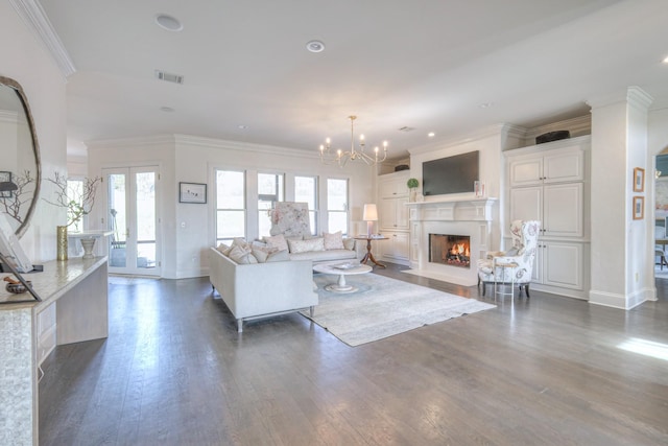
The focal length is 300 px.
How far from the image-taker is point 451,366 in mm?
2461

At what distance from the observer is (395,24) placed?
2418mm

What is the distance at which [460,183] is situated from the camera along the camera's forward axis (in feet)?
19.4

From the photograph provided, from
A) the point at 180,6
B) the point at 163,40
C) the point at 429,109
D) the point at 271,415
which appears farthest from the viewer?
the point at 429,109

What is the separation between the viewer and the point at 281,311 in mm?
3404

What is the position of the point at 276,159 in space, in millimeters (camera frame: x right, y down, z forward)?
(-1329, -1461, 6926)

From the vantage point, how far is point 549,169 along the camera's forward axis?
4.72 m

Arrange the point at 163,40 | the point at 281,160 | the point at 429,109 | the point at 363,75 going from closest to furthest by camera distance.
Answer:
1. the point at 163,40
2. the point at 363,75
3. the point at 429,109
4. the point at 281,160

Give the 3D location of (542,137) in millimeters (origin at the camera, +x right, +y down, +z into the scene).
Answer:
(3319, -1364, 4812)

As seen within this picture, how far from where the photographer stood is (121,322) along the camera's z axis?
3.49 meters

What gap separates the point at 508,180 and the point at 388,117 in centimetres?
244

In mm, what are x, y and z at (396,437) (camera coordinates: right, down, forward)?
(342, 1179, 1663)

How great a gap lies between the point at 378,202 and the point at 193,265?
15.8ft

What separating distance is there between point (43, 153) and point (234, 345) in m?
2.34

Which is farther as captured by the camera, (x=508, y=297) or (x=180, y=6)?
(x=508, y=297)

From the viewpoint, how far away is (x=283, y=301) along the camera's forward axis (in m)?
3.41

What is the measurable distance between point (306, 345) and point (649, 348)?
124 inches

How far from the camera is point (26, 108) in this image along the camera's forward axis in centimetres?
224

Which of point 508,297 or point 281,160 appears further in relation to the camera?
point 281,160

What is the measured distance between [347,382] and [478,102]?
394 centimetres

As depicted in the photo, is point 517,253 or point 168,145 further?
point 168,145

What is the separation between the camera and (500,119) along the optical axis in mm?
4930

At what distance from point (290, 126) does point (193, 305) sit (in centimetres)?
322
